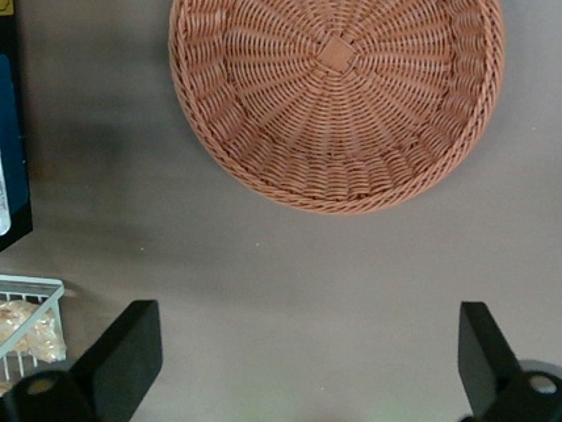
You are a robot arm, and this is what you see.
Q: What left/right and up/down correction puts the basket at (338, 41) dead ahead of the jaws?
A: 0.1 inches to the right, then 3.8 inches up
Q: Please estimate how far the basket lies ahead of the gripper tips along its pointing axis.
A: Approximately 13.3 inches
